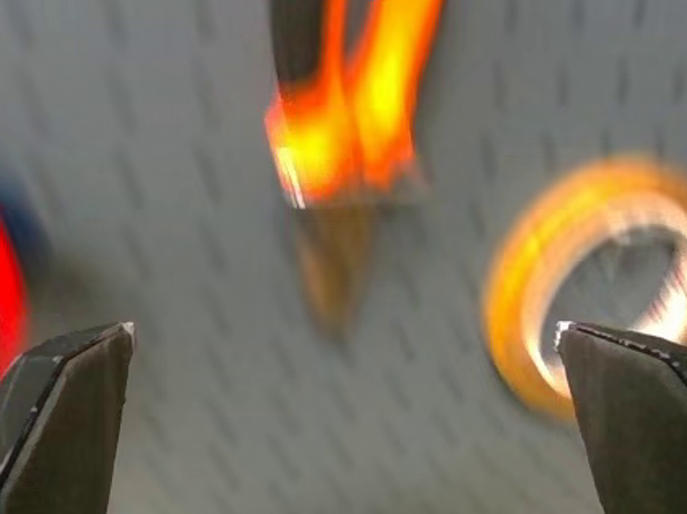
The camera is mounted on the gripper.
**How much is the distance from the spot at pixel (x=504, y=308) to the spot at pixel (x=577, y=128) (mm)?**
66 mm.

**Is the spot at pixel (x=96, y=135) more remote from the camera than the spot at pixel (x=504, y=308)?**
No.

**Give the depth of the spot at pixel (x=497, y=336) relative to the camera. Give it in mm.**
241 mm.

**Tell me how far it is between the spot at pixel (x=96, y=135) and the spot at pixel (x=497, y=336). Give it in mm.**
155 mm.

